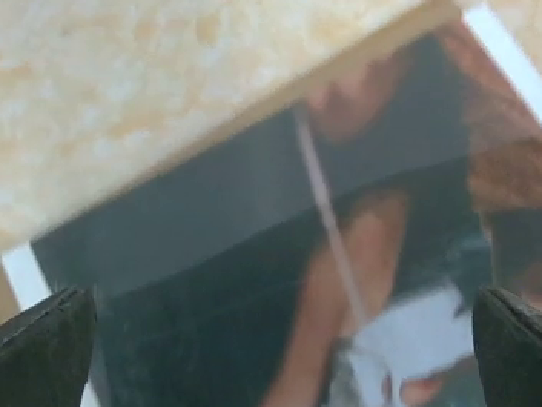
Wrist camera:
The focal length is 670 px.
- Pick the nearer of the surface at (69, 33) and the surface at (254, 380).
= surface at (254, 380)
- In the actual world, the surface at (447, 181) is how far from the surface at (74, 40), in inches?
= 9
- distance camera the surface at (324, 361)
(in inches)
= 13
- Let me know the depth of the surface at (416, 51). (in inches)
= 14
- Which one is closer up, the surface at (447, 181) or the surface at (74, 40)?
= surface at (447, 181)
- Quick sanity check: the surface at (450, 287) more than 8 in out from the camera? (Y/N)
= Y
